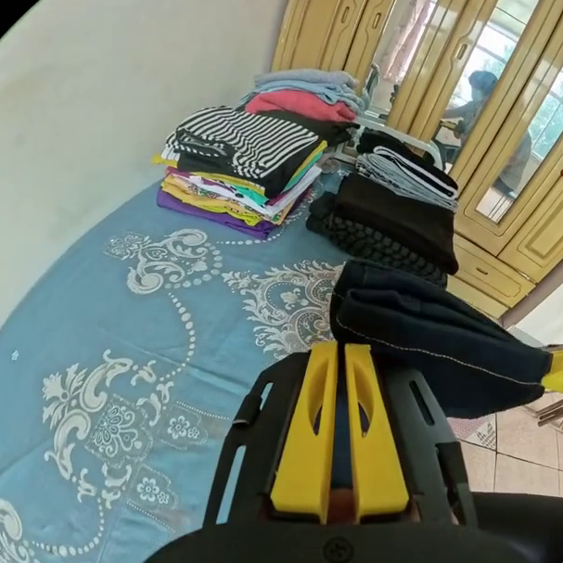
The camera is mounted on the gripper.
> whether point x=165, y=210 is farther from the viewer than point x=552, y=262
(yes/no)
no
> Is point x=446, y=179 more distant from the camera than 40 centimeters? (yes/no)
yes
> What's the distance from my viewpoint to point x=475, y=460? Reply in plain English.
Point x=475, y=460 sits 92.2 centimeters from the camera.
